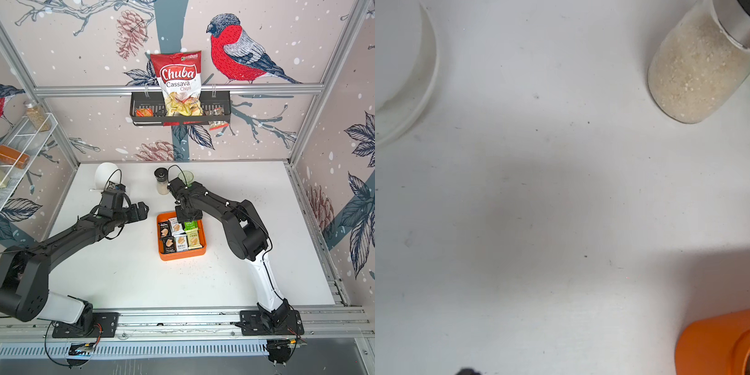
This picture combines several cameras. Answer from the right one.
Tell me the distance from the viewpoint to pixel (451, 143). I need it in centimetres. Maybe 19.9cm.
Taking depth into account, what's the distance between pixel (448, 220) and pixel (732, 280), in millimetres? It comes to 191mm.
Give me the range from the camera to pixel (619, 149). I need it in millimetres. Its depth is about 217mm.
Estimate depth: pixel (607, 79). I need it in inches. Maybe 9.1in.
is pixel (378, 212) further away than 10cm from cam Yes.
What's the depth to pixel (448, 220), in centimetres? About 18.7cm from the camera.
